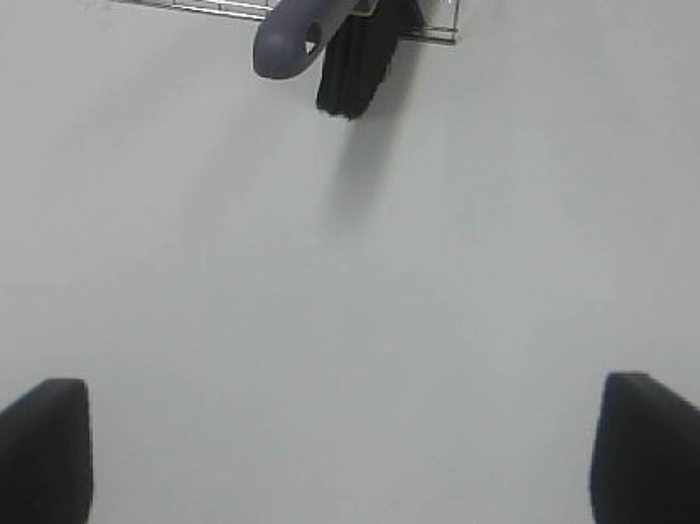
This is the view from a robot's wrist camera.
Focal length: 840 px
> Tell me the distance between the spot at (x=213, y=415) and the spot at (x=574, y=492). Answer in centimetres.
The distance is about 17.2 centimetres.
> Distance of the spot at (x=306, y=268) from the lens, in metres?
The depth is 0.476 metres.
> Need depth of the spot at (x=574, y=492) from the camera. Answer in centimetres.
39.8 centimetres, roughly.
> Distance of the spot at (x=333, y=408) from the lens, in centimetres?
41.8 centimetres.
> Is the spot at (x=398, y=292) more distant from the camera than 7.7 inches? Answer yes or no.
yes
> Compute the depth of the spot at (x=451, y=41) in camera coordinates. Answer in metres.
It's about 0.636 metres away.
